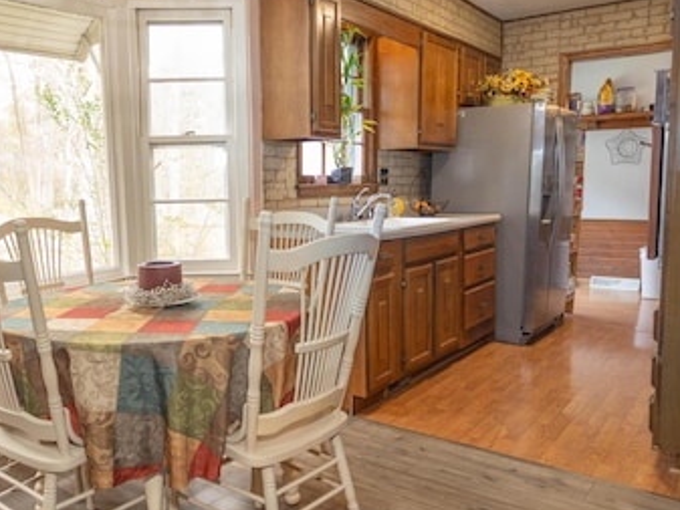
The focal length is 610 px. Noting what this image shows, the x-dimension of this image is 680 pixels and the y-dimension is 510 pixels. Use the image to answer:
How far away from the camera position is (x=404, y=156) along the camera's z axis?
16.1 ft

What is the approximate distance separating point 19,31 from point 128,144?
28.7 inches

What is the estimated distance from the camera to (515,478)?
99.6 inches

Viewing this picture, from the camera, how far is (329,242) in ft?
5.15

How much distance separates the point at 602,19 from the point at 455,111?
6.43ft

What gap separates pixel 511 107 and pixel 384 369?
229cm

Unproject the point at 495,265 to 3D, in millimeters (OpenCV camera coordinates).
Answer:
(1071, 78, 4619)

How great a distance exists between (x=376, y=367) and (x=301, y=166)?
1336mm

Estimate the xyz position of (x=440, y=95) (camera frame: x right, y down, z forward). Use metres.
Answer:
(0.70, -1.17, 4.71)

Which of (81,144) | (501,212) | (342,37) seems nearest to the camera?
(81,144)

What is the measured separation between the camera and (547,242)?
479 centimetres

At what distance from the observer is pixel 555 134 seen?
4.67 metres

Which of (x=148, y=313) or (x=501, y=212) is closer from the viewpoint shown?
(x=148, y=313)

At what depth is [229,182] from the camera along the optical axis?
10.8 ft

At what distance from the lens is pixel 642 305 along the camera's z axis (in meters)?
6.09

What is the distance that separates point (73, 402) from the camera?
5.15 feet

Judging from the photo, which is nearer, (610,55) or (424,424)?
(424,424)

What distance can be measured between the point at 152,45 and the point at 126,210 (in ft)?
2.92

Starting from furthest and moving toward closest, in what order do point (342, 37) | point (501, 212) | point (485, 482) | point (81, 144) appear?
point (501, 212)
point (342, 37)
point (81, 144)
point (485, 482)

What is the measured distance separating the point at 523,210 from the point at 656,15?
2439 mm

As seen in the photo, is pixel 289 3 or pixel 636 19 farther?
pixel 636 19

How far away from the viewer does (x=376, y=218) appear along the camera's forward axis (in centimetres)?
187

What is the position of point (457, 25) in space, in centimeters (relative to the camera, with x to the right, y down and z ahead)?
(89, -185, 519)
